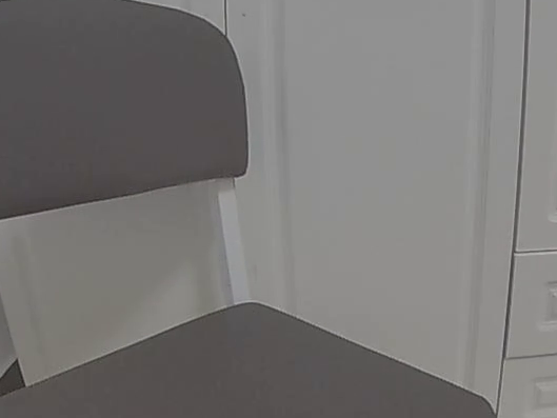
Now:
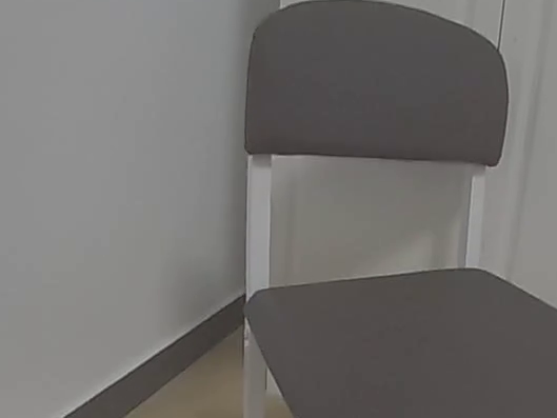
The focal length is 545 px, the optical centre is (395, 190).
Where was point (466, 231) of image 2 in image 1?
[226, 257]
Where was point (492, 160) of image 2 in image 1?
[238, 169]
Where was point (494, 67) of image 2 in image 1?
[220, 56]
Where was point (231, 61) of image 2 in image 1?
out of view
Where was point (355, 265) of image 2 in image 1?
[113, 318]
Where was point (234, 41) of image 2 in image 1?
out of view
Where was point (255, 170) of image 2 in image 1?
out of view
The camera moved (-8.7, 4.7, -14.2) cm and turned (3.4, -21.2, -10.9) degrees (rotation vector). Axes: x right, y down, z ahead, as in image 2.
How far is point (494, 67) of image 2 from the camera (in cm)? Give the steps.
Same point in image 1: (220, 56)
Lens distortion: too large to triangulate
Estimated depth ≈ 78.8 cm
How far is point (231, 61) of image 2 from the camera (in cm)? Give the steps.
Same point in image 1: out of view, so can't triangulate
Estimated depth ≈ 119.8 cm
